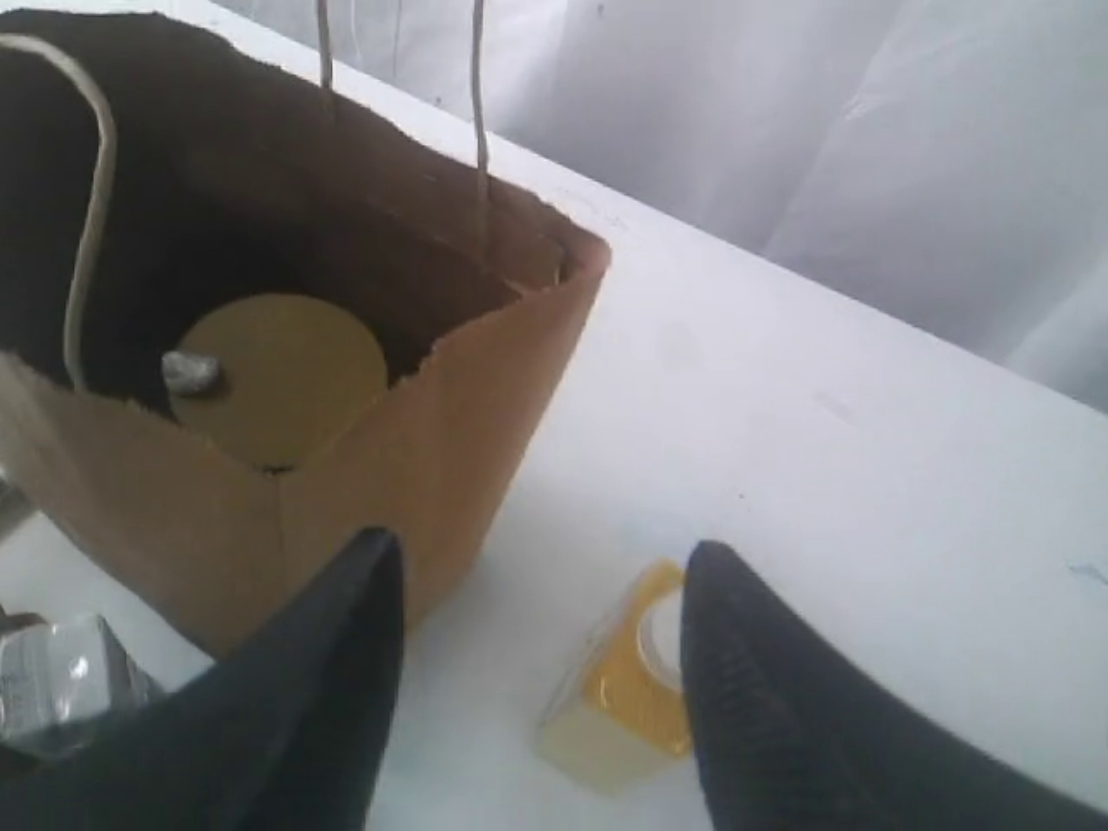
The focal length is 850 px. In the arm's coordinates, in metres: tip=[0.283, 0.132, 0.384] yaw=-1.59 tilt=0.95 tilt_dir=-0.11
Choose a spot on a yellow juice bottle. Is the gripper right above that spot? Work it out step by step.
Yellow juice bottle: at (615, 695)
Where the gripper would land: below the image
Gap right in the image: about 0.066 m
Gap up in the image: about 0.051 m
Image right, in the arm's axes = (cos(yaw), sin(yaw)) = (cos(-1.59), sin(-1.59)) = (-0.019, -1.000)
Image up, in the arm's axes = (-sin(yaw), cos(yaw)) = (1.000, -0.019)
Move = gap right * image right + gap up * image up = 0.066 * (-0.019, -1.000) + 0.051 * (1.000, -0.019) = (0.050, -0.067) m
Goal = tip + move = (0.283, 0.132) + (0.050, -0.067) = (0.333, 0.065) m
Distance to move = sqrt(0.050^2 + (-0.067)^2) = 0.084 m
Lined up (within 0.02 m)? 0.084 >= 0.02, so no
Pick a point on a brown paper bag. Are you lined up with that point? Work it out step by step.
Brown paper bag: at (435, 435)
Where the gripper would land: below the image
Gap right in the image: about -0.019 m
Gap up in the image: about 0.106 m
Image right, in the arm's axes = (cos(yaw), sin(yaw)) = (cos(-1.59), sin(-1.59)) = (-0.019, -1.000)
Image up, in the arm's axes = (-sin(yaw), cos(yaw)) = (1.000, -0.019)
Move = gap right * image right + gap up * image up = -0.019 * (-0.019, -1.000) + 0.106 * (1.000, -0.019) = (0.106, 0.017) m
Goal = tip + move = (0.283, 0.132) + (0.106, 0.017) = (0.389, 0.149) m
Distance to move = sqrt(0.106^2 + 0.017^2) = 0.107 m
Lined up (within 0.02 m)? 0.107 >= 0.02, so no
